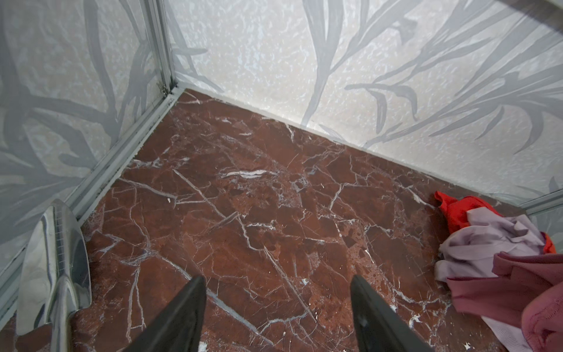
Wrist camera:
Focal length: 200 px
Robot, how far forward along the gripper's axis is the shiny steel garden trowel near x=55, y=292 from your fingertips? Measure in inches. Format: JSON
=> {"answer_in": 4.2}
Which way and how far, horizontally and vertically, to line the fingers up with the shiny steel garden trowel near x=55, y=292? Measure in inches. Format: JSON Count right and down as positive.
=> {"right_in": -11.3, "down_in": 6.0}
